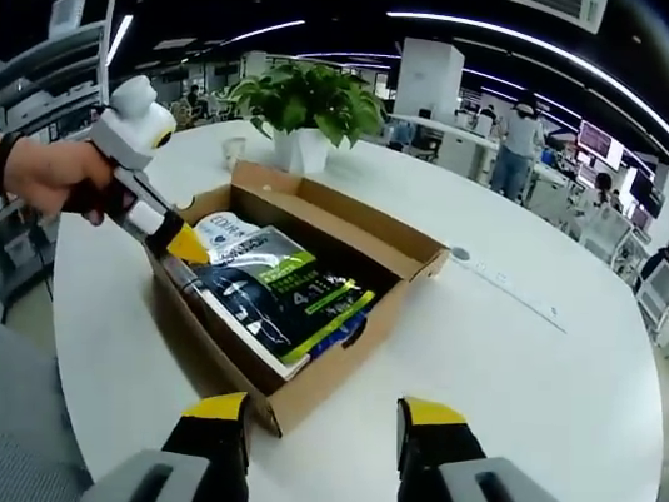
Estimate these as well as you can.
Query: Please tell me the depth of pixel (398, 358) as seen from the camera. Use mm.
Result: 256 millimetres.
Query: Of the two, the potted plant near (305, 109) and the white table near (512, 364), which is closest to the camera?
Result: The white table.
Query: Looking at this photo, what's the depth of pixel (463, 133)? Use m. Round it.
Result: 2.81 metres.
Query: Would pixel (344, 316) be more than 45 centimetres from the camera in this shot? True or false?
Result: False.
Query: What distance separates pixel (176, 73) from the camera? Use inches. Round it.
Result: 162 inches.
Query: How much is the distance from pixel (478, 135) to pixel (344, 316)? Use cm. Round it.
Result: 514 centimetres.
